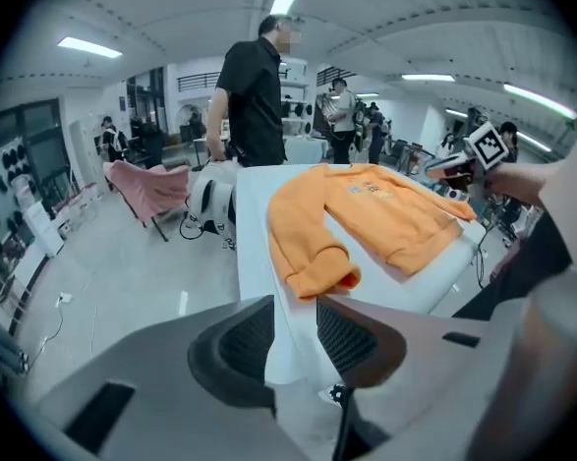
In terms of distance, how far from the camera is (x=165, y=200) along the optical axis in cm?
116.7

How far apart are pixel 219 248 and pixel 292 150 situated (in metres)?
2.08

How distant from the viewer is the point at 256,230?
0.835ft

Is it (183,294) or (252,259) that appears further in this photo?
(183,294)

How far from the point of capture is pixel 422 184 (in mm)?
1161

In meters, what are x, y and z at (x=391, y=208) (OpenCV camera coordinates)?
(0.249, -0.051, 0.311)

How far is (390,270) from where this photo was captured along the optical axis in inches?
7.52

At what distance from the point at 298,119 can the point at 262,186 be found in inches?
131.80

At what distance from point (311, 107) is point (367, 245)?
365.9 centimetres

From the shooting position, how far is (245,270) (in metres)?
0.19

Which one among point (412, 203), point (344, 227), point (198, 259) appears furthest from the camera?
point (198, 259)

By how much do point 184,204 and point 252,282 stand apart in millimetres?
2166

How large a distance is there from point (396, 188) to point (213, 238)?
1466 mm

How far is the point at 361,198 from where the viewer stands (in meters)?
0.36

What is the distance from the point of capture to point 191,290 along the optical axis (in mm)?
977

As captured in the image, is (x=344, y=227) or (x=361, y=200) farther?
(x=361, y=200)

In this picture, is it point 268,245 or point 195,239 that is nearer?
point 268,245

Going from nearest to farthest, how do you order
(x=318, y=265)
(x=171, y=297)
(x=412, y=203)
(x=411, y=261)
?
(x=318, y=265) → (x=411, y=261) → (x=412, y=203) → (x=171, y=297)

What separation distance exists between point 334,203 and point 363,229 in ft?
0.30

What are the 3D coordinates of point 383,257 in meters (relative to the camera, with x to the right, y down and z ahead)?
(0.143, 0.041, 0.198)

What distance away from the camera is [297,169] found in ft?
1.76

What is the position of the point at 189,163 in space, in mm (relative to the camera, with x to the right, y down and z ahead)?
(-2540, -1670, 3177)

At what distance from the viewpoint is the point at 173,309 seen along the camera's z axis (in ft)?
2.81
